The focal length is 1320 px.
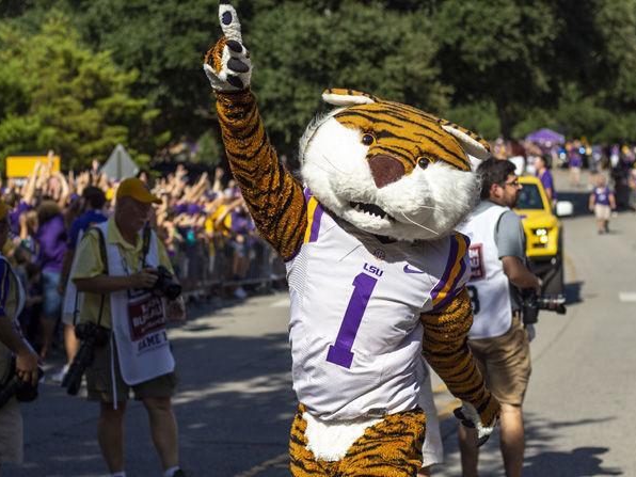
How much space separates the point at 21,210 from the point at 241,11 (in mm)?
19644

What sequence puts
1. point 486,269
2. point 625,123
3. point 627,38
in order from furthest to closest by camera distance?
point 625,123 → point 627,38 → point 486,269

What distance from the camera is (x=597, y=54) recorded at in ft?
138

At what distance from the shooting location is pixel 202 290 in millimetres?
18281

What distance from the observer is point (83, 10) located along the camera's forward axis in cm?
3584

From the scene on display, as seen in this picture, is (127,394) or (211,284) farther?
(211,284)

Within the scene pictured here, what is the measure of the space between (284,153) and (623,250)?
32.0 feet

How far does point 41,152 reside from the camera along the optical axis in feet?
75.0

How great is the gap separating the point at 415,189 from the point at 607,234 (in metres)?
30.9

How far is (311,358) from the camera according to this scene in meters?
4.54

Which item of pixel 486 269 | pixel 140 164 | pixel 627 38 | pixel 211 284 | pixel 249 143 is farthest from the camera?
pixel 627 38

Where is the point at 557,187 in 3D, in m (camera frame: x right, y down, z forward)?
(11.16, -2.39, 61.31)

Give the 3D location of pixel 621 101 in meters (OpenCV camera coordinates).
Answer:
(17.69, -7.96, 76.69)

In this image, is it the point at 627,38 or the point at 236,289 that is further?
the point at 627,38

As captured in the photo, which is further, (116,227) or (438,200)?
(116,227)

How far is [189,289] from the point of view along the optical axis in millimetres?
17812

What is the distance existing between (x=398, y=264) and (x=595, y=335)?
33.9ft

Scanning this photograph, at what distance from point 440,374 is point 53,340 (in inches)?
369

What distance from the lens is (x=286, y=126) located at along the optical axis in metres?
32.2

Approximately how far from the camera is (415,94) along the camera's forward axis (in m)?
31.6

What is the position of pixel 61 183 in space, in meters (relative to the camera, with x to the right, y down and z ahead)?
(-2.92, -0.63, 14.98)

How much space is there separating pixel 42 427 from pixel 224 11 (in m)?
6.19

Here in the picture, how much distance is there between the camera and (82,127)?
29.6 meters
